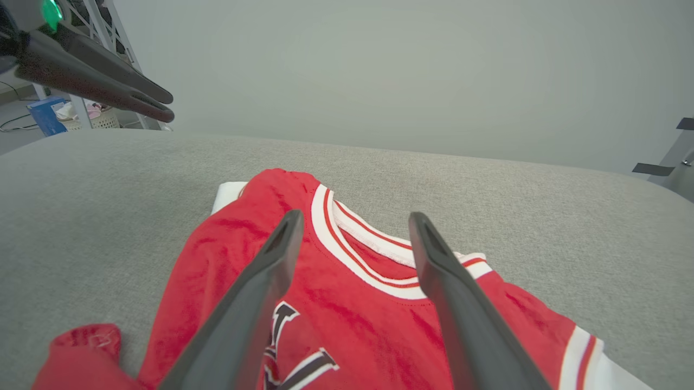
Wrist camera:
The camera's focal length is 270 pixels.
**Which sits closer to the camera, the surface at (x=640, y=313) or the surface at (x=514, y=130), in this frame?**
The surface at (x=640, y=313).

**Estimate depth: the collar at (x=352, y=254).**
About 8.1 in.

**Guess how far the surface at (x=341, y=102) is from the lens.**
About 22.7 in.

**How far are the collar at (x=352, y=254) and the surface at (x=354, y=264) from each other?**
About 0.4 in.

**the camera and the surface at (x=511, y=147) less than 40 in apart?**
Yes.

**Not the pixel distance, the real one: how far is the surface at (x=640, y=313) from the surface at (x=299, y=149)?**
About 15.1 in.

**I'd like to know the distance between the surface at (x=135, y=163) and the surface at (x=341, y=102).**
About 15.3 in.

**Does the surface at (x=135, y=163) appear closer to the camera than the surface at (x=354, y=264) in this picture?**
No.

